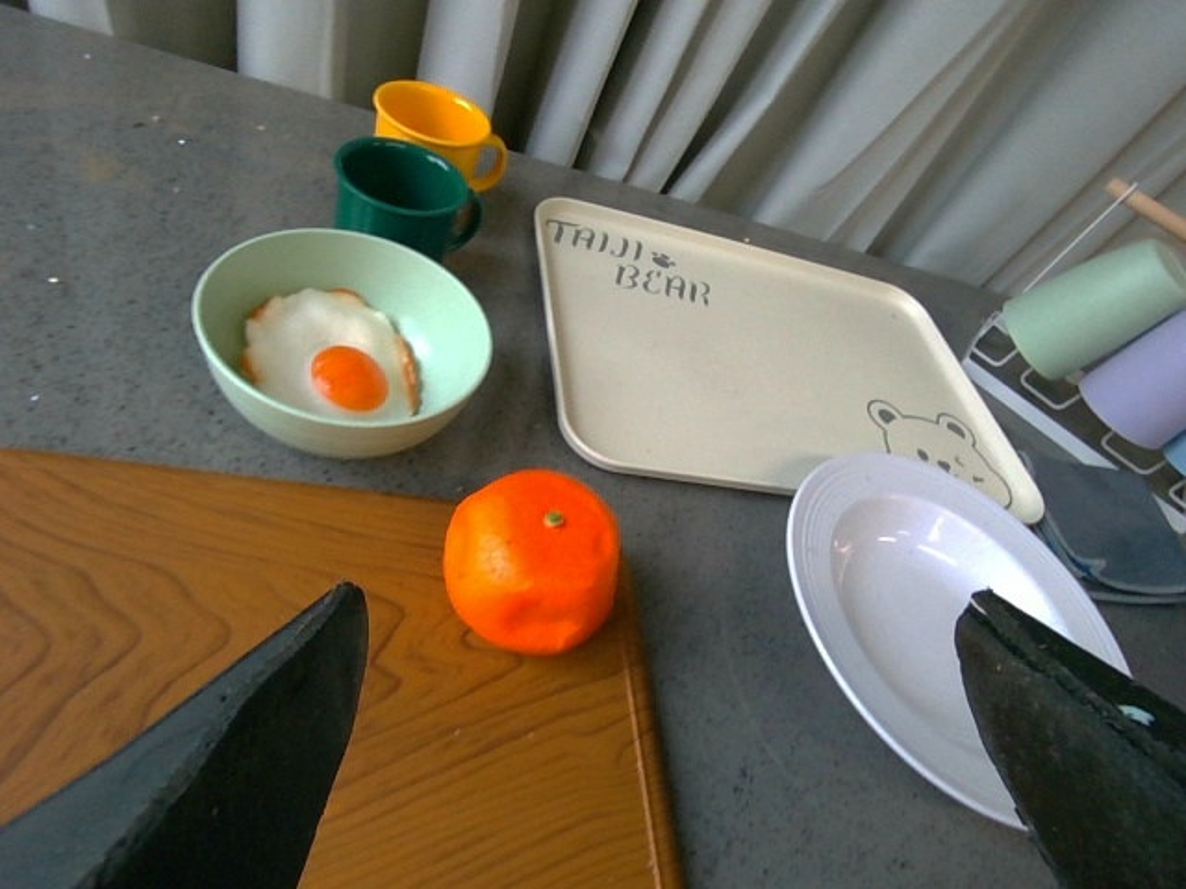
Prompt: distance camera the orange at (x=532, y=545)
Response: 27.6 centimetres

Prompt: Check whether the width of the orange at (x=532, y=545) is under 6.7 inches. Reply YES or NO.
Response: YES

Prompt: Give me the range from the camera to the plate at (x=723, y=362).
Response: 51.6 centimetres

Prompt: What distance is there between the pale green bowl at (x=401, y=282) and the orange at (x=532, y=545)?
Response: 18.7 centimetres

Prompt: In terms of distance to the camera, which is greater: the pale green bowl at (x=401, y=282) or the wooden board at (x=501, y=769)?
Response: the pale green bowl

